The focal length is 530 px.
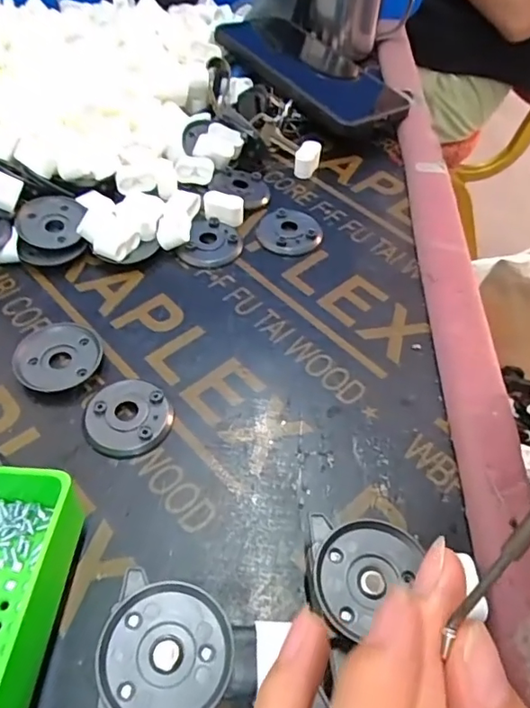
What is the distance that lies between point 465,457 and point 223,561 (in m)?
0.12

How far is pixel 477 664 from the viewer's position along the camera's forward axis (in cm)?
11.6

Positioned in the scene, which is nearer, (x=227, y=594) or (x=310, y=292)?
(x=227, y=594)

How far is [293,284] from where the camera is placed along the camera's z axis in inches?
12.54

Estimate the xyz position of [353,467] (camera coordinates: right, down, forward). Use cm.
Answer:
(4.1, 5.2, 24.5)

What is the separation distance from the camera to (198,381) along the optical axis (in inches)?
10.63

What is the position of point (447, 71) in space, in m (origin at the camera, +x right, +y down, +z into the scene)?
(0.305, -0.472, 0.900)

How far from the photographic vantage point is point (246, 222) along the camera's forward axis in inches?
13.73

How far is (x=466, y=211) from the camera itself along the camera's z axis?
0.97 m

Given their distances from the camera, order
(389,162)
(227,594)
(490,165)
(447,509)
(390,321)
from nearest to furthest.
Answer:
(227,594) → (447,509) → (390,321) → (389,162) → (490,165)

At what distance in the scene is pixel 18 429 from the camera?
0.817 feet

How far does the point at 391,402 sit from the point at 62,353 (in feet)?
0.56

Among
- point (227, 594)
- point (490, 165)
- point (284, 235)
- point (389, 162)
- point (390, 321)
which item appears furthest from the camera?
point (490, 165)

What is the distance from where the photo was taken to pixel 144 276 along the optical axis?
315 mm

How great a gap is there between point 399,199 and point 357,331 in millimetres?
131

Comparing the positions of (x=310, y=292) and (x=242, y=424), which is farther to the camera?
(x=310, y=292)

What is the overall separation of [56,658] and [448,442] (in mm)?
189

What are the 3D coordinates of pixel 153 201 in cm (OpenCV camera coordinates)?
(-7.1, -9.7, 33.7)

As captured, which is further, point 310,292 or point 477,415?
point 310,292

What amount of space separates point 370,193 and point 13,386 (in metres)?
0.26

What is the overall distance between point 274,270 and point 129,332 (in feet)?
0.32

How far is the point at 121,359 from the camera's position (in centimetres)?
27.6

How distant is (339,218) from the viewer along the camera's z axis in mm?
358
